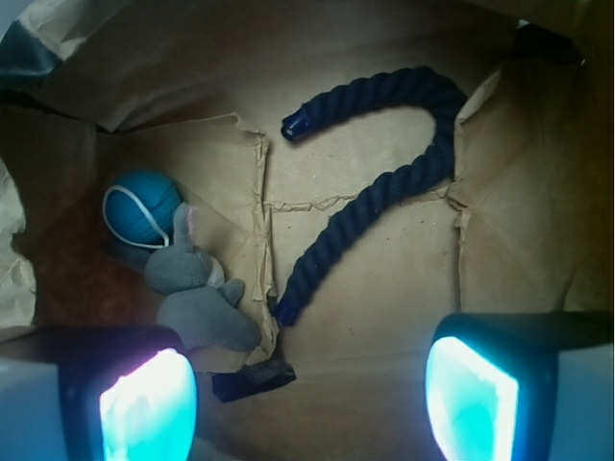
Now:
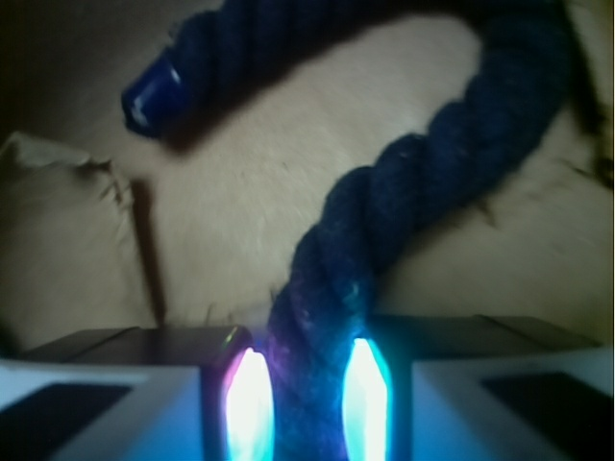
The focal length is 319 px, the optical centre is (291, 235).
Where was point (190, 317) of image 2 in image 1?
[275, 205]
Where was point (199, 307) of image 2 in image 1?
[279, 202]
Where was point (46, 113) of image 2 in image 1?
[232, 95]
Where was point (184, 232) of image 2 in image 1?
[282, 170]
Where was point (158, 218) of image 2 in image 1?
[272, 161]
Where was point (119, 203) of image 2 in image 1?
[261, 150]
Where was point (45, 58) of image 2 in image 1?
[240, 70]
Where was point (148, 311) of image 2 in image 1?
[259, 198]
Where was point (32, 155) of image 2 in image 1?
[241, 125]
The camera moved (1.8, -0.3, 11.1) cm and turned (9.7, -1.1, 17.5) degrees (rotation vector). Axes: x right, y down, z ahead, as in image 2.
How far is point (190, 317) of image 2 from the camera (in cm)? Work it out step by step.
In image 1: (275, 205)
Lens distortion: small
Without the rotation = (275, 205) rotated by (-9.7, 1.1, -17.5) degrees = (281, 264)
Shift in x = 281 - 190 = 91 px
Pixels from centre = 281 - 291 = -10 px
Depth = (focal length · move right - pixels from centre · move ahead) / shift = (319 · 1.8 - (-10) · 11.1) / 91 = (574.2 - (-111)) / 91 = 685.2 / 91 = 7.5 cm
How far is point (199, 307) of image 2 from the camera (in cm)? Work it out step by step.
In image 1: (279, 202)
Lens distortion: small
Without the rotation = (279, 202) rotated by (-9.7, 1.1, -17.5) degrees = (284, 260)
Shift in x = 284 - 199 = 85 px
Pixels from centre = 284 - 291 = -7 px
Depth = (focal length · move right - pixels from centre · move ahead) / shift = (319 · 1.8 - (-7) · 11.1) / 85 = (574.2 - (-77.7)) / 85 = 651.9 / 85 = 7.7 cm
